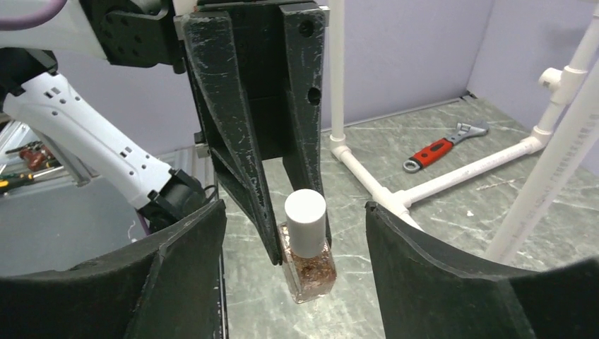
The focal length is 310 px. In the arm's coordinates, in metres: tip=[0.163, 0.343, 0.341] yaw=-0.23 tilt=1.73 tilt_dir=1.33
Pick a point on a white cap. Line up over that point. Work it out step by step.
White cap: pixel (304, 203)
Spot straight below the gripper: below the picture
Error right in the picture: about 0.008 m
Error up in the picture: about -0.022 m, ignoring height (the point only appears above the landing spot because of the viewpoint)
Picture right, in the arm's axes = (cos(yaw), sin(yaw)) = (cos(-0.23), sin(-0.23)) = (0.974, -0.228)
Picture up, in the arm's axes = (-sin(yaw), cos(yaw)) = (0.228, 0.974)
Move = error right * picture right + error up * picture up = 0.008 * (0.974, -0.228) + (-0.022) * (0.228, 0.974) = (0.003, -0.023) m
Goal = tip + move = (0.163, 0.343) + (0.003, -0.023) = (0.166, 0.320) m
Length of the move = sqrt(0.003^2 + (-0.023)^2) = 0.023 m
Already lined up (within 0.02 m)? 0.023 >= 0.02, so no
